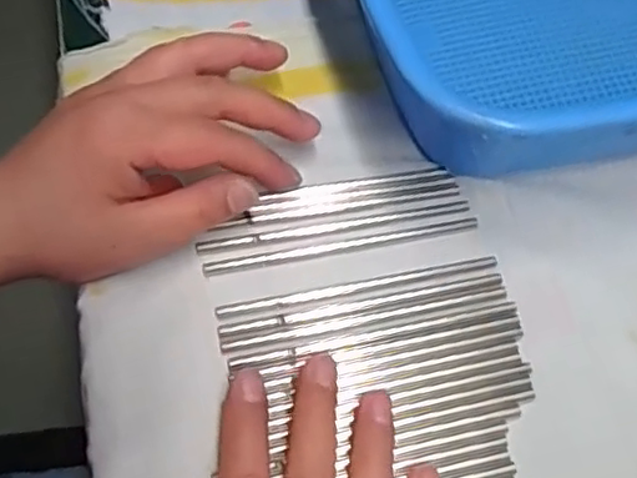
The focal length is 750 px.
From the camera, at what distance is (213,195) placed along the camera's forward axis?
30.5 centimetres

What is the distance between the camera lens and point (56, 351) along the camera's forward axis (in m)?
0.560

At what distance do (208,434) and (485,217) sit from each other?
14.9 cm

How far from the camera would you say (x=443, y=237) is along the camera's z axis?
33.0cm

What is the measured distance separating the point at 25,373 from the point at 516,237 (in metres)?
0.392

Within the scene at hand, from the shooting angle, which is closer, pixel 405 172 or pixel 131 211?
pixel 131 211

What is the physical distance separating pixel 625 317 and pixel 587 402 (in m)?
0.042

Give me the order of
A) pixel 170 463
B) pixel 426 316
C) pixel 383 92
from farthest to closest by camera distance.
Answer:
pixel 383 92, pixel 426 316, pixel 170 463

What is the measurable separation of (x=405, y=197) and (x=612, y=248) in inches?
3.70

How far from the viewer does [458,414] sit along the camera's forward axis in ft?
0.972

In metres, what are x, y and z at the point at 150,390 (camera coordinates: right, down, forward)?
(-0.065, 0.058, 0.296)

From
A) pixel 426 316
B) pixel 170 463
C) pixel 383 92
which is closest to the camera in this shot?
pixel 170 463

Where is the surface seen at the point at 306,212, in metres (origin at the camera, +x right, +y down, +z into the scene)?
(-0.005, -0.012, 0.330)

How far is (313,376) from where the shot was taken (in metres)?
0.287

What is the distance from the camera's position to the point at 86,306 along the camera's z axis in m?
0.313

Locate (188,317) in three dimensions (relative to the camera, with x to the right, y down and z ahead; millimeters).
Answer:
(-53, 32, 309)

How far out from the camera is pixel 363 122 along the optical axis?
1.141ft

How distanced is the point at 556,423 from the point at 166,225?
6.81 inches

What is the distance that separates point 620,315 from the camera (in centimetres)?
31.6

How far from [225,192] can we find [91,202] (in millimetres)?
52

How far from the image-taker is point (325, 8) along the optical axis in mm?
381

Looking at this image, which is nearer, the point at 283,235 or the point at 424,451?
the point at 424,451
